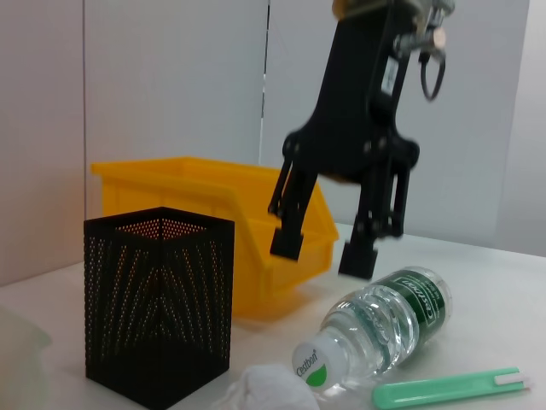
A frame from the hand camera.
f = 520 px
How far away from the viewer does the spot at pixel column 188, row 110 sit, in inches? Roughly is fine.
29in
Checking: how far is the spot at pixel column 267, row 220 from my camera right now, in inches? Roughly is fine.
22in
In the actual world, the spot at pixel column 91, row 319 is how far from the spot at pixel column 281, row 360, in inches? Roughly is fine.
6in
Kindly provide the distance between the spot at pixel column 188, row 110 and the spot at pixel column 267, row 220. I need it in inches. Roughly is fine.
10in
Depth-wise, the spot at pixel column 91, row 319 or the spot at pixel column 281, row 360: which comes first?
the spot at pixel column 91, row 319
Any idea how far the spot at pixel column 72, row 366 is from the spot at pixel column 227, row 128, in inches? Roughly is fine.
20in
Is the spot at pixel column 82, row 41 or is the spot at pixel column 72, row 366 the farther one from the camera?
the spot at pixel column 82, row 41
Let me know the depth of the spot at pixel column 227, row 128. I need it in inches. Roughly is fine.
32in
